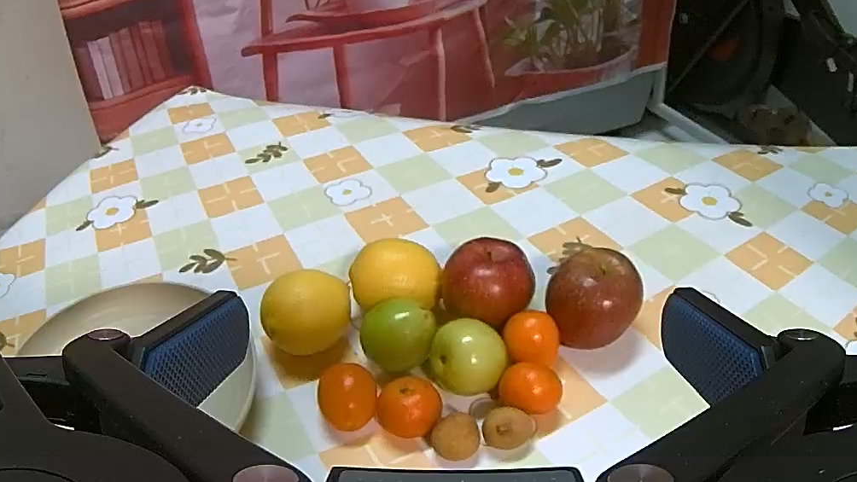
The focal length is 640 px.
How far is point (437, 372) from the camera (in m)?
0.362
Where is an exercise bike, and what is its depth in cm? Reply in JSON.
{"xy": [756, 24], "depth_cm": 130.9}
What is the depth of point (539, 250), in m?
0.495
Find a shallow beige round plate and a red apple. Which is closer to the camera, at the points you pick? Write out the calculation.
Shallow beige round plate: at (131, 309), depth ≈ 42.4 cm
Red apple: at (595, 293), depth ≈ 37.6 cm
Depths: 37.6 < 42.4
Closer: red apple
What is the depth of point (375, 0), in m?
1.086
